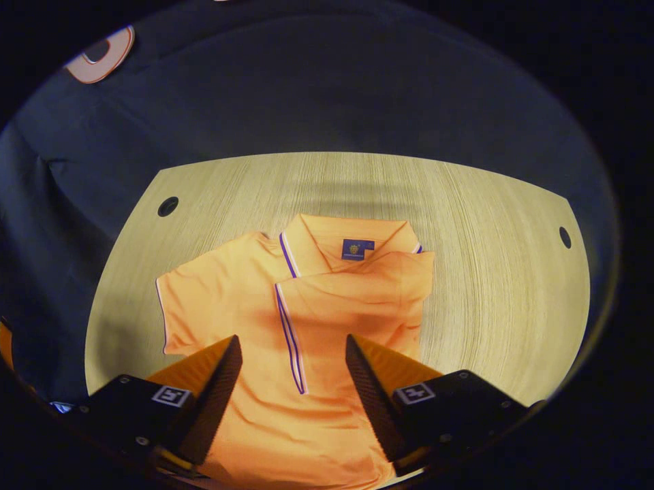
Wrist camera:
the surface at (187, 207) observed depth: 369 millimeters
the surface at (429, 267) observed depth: 262 millimeters
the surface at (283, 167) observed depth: 396 millimeters
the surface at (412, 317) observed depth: 232 millimeters
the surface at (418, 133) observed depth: 316 millimeters
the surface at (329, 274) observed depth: 264 millimeters
